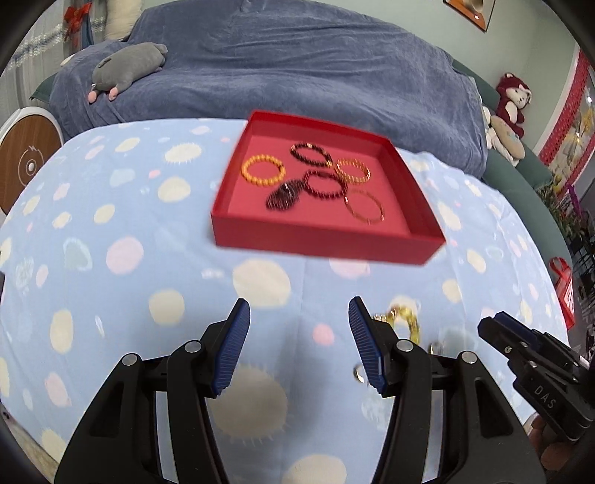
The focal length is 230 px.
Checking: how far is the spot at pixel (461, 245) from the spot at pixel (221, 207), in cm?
About 34.5 centimeters
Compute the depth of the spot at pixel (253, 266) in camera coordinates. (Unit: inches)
About 8.3 inches
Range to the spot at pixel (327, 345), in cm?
About 17.8 centimeters
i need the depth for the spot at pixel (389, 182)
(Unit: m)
About 0.346 meters
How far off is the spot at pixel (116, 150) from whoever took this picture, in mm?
About 289 millimeters
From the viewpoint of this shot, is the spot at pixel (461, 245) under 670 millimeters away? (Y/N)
Y
